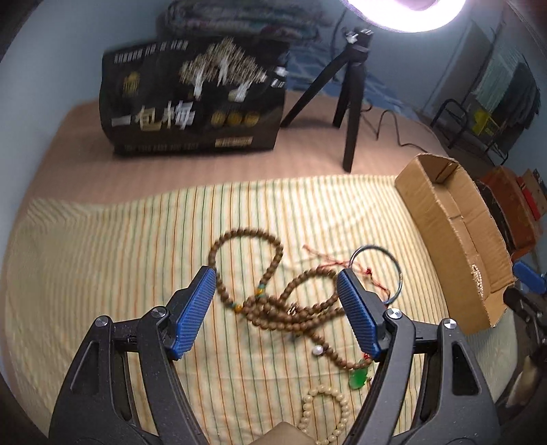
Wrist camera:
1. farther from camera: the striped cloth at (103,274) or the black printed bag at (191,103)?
black printed bag
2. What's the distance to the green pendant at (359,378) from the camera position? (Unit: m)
0.136
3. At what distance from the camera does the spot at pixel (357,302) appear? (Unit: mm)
84
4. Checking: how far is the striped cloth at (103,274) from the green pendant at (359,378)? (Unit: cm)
25.7
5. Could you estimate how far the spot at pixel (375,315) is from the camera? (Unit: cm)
7.2
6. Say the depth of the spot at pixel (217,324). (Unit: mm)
151
